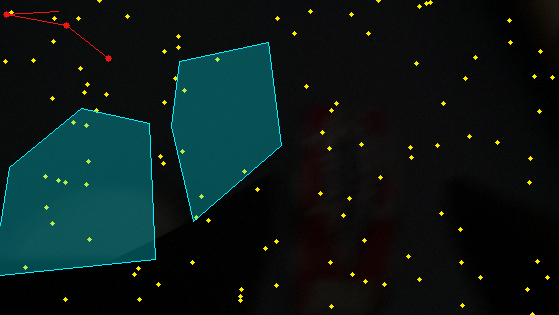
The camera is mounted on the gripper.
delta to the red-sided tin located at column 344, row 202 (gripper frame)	Left: 0.6 centimeters, down: 0.3 centimeters and back: 0.3 centimeters.
